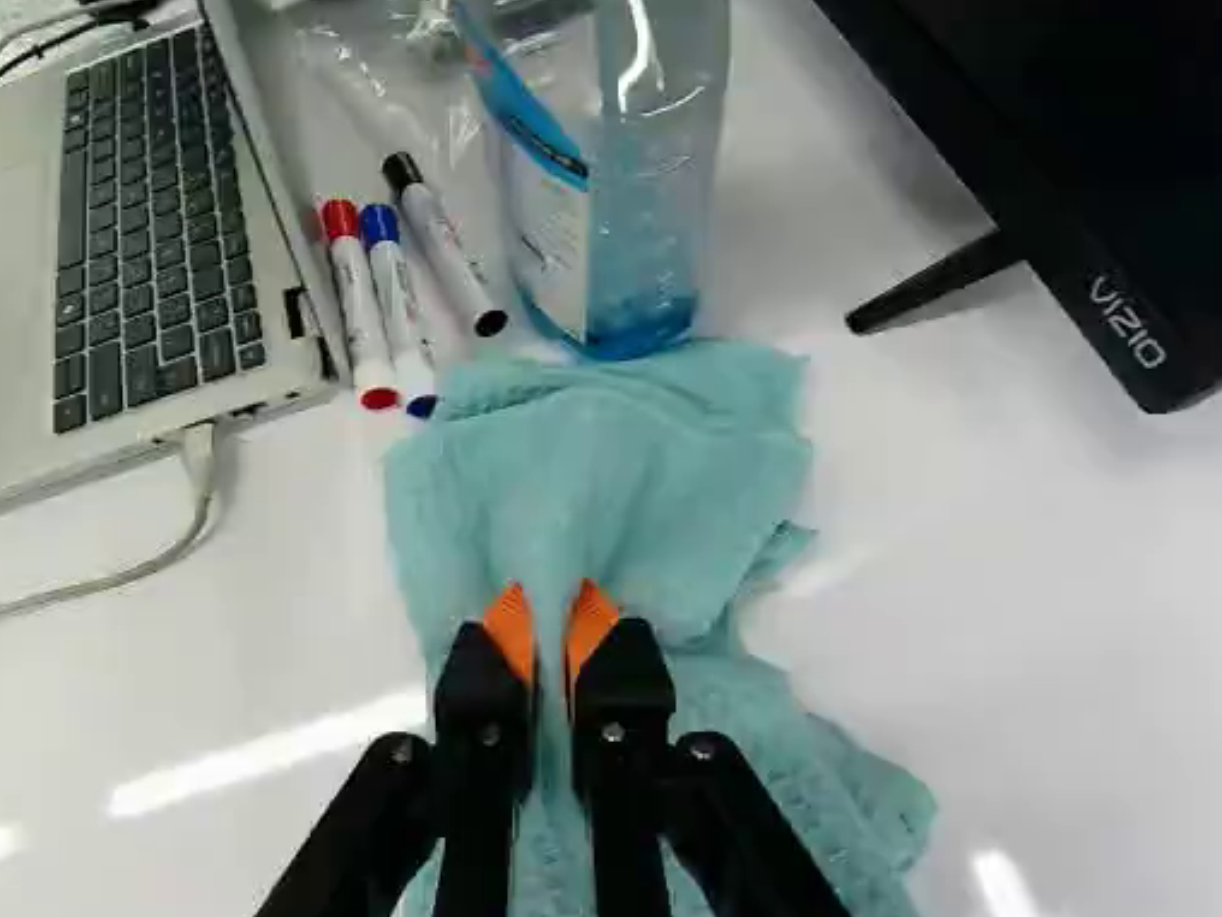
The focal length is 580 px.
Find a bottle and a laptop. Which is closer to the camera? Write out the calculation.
Bottle: at (588, 6), depth ≈ 14.1 cm
Laptop: at (119, 277), depth ≈ 28.5 cm
Comparison: 14.1 < 28.5
Answer: bottle
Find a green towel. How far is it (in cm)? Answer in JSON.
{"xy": [648, 475], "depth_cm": 19.6}
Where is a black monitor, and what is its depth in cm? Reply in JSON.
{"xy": [1090, 54], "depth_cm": 15.9}
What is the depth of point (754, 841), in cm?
10.3
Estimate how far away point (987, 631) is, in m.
0.196
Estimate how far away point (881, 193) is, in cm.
26.7
